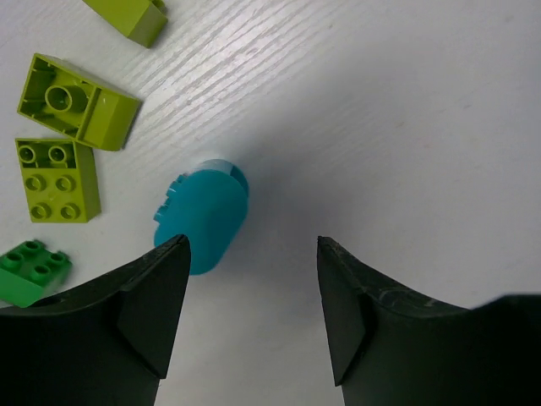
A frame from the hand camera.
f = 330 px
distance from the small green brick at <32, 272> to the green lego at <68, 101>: 10 cm
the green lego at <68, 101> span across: 3 cm
